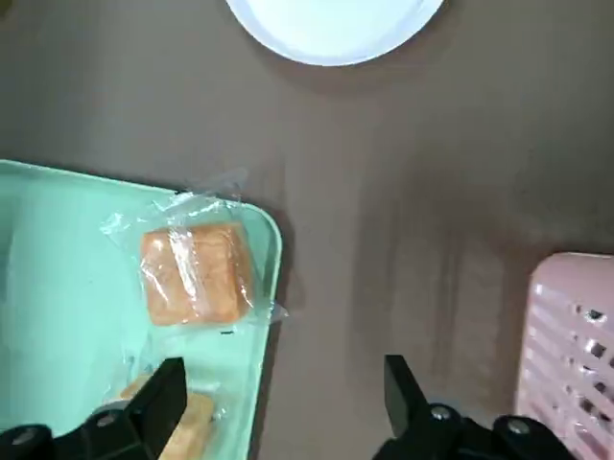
<question>Before approaching the bread pack seen at (x=193, y=274), how far must I move horizontally and vertically to be lined up? Tell me briefly.</question>
<answer>Approximately 3.0 inches to the left and 0.4 inches up.</answer>
<question>I'm aiming for the white plate seen at (x=331, y=23): left or right from here? Answer in a sentence.</question>
<answer>The answer is right.</answer>
<question>After a 2 inches push forward along its pointing axis, is the end effector still shy of the bread pack seen at (x=193, y=274)? True or false?</question>
<answer>True.</answer>
<question>13 inches forward along the gripper axis — would that still leave it short of the white plate seen at (x=331, y=23)? True or false?</question>
<answer>False.</answer>
